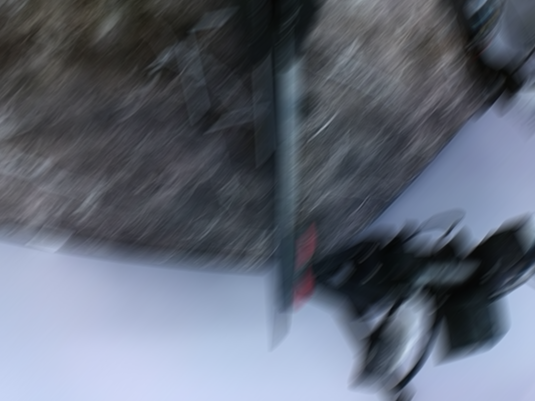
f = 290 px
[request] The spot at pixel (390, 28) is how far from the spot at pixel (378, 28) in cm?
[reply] Somewhere around 2.6 centimetres.
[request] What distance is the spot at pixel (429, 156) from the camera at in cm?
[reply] I'd say 69.9 centimetres.
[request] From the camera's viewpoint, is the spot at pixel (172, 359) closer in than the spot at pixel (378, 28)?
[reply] no
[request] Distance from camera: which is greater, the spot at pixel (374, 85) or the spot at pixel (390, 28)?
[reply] The spot at pixel (374, 85), I'd say.
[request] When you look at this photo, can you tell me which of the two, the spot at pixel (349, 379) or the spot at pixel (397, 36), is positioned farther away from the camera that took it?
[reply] The spot at pixel (349, 379), I'd say.
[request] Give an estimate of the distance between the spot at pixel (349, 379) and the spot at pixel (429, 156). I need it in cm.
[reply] ~63.8 centimetres
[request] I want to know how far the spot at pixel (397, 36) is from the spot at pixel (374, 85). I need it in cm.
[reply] Looks like 9.9 centimetres.
